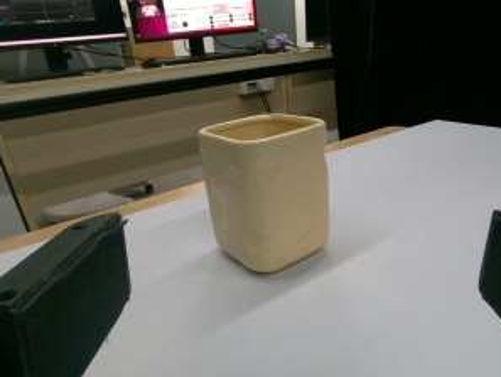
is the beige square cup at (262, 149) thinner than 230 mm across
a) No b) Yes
b
